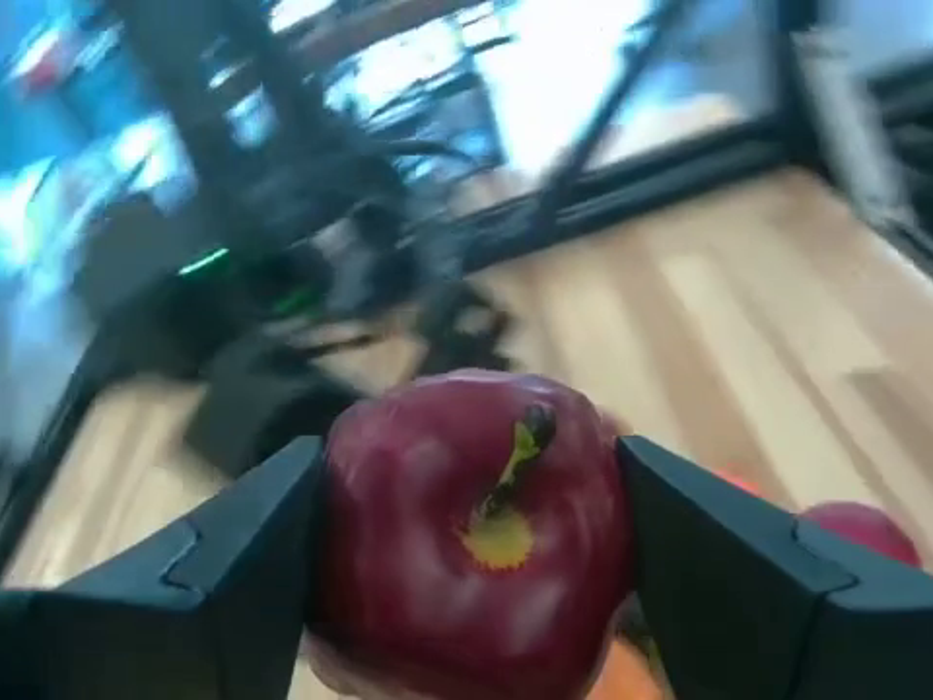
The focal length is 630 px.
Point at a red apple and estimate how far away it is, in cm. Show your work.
Position in the image: (475, 564)
Edge pixels: (327, 521), (631, 552)
Size in pixels = sqrt((631 - 327)^2 + (552 - 521)^2) = 306 px
Real size: about 4.4 cm
Depth = focal length * real size / size in pixels = 630 * 4.4 / 306 = 9.1 cm
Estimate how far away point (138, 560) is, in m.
0.062
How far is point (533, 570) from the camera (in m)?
0.084
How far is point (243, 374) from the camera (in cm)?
22.6
